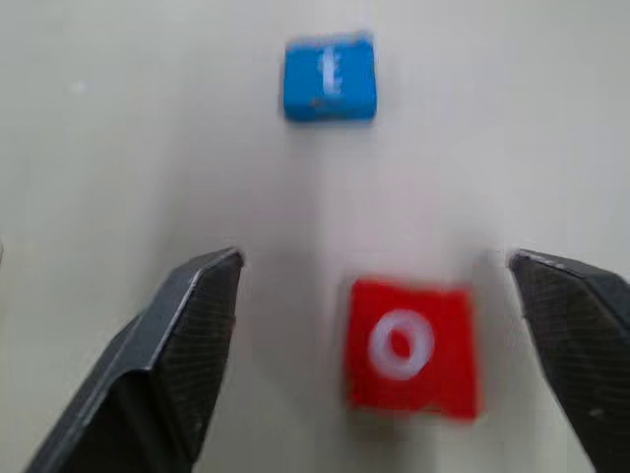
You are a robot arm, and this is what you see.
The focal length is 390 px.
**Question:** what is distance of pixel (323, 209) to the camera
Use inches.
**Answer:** 4.8

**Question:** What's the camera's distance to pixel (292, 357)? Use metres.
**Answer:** 0.100

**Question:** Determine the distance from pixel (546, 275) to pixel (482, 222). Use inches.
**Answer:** 1.4

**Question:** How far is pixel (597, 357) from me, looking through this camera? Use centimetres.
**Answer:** 6.6

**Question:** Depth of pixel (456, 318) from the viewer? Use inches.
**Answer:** 3.9

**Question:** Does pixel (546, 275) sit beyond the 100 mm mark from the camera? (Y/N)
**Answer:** N.

